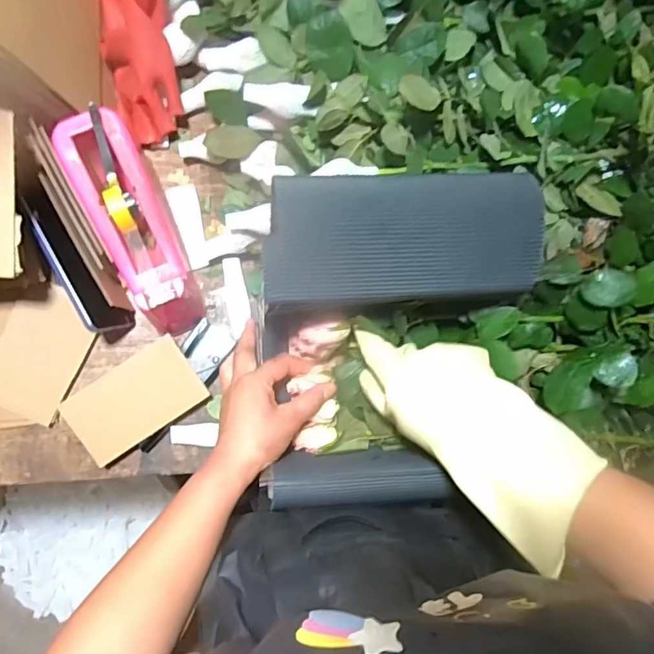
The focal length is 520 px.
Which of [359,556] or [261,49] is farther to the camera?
[261,49]

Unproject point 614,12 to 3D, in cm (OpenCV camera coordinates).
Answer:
(30.8, -33.4, 62.2)

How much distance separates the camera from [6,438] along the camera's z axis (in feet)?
1.732

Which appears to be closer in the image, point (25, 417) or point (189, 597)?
point (189, 597)

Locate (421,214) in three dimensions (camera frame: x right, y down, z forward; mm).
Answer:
(71, -84, 418)

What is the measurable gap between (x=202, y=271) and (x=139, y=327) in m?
0.092

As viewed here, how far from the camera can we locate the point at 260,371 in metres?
0.478

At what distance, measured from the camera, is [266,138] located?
22.99 inches

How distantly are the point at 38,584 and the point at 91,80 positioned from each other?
110.2 cm

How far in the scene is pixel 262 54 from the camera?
57.3cm

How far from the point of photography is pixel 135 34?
20.70 inches

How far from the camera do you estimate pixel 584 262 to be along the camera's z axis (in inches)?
22.47

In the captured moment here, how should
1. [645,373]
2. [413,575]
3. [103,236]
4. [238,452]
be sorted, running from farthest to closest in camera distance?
[645,373], [103,236], [238,452], [413,575]

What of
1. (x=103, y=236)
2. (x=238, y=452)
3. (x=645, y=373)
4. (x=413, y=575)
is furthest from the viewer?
(x=645, y=373)

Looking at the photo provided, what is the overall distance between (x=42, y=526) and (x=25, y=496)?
81mm

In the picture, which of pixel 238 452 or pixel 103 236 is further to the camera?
pixel 103 236

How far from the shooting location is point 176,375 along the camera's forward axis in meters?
0.540

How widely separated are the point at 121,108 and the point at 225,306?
9.08 inches

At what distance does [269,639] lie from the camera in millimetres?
233

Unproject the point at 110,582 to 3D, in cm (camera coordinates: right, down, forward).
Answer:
(-16.4, 19.3, 36.2)

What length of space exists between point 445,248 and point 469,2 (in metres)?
0.326

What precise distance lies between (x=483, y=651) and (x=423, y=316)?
1.064 ft

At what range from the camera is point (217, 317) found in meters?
0.583
